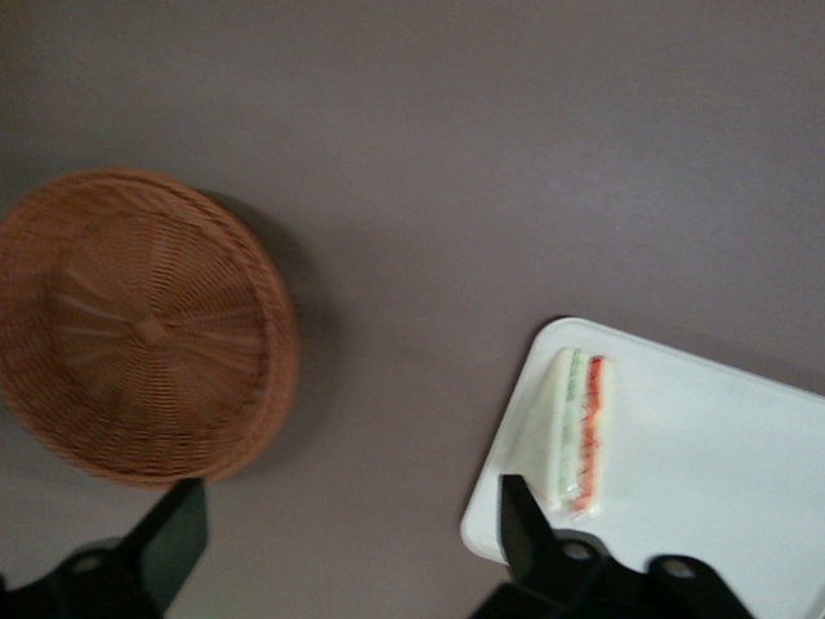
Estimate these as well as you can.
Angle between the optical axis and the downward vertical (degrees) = 13
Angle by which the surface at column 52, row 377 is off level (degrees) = 52
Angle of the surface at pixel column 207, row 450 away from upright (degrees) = 32
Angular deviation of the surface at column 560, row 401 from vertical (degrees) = 78
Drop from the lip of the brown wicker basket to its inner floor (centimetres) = 4.8
